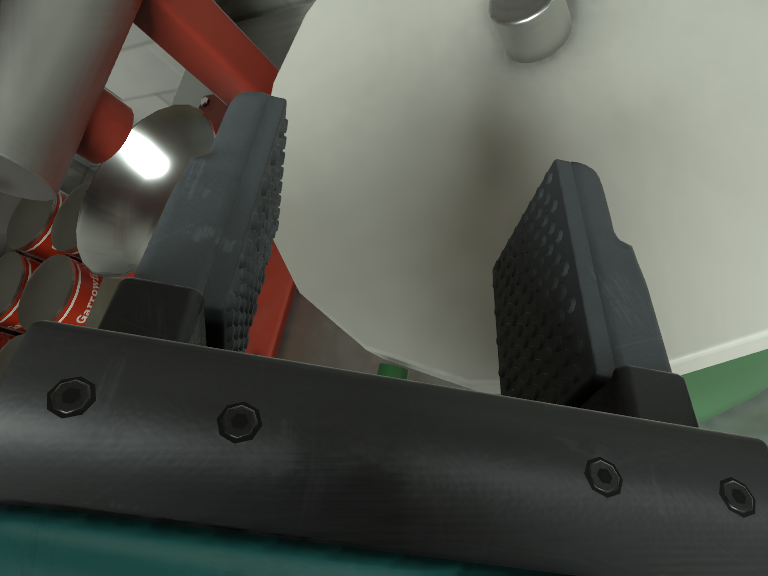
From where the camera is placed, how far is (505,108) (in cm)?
22.7

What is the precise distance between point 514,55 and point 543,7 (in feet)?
0.079

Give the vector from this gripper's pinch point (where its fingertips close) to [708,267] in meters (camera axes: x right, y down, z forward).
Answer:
(0.093, 0.015, 0.040)

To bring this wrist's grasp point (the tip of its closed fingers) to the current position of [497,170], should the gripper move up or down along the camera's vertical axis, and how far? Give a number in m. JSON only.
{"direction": "up", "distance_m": 0.024}

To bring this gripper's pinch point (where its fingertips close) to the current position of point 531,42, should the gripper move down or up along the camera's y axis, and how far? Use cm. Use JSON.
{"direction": "up", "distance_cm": 7.4}

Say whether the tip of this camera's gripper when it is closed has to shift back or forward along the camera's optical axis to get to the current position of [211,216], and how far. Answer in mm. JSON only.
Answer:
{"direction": "back", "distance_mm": 42}

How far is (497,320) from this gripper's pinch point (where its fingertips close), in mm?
37

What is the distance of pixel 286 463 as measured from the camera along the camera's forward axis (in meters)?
0.061

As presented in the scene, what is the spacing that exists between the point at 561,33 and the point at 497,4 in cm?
2.7

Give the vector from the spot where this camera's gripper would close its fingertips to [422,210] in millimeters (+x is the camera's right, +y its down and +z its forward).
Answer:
(11, -10, 100)

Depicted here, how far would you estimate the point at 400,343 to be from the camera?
0.212 metres

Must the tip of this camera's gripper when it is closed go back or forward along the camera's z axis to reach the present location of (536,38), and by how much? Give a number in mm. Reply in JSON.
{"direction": "forward", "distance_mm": 87}

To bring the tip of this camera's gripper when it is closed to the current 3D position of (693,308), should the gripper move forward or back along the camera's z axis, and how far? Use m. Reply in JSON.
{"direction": "forward", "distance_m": 0.038}

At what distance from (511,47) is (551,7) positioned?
0.85 inches

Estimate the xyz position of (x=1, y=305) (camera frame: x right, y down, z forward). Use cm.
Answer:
(-77.0, 3.5, 113.5)

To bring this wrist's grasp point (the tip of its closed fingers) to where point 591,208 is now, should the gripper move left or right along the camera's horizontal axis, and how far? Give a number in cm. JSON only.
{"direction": "right", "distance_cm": 3.6}

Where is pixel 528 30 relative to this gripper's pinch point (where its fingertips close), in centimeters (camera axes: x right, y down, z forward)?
(5.0, -7.6, 8.4)

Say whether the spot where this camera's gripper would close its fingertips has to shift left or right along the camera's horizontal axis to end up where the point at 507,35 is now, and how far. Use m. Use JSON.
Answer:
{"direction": "right", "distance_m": 0.044}

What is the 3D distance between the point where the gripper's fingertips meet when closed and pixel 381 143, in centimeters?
13.2

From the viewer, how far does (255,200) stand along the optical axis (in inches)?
3.66
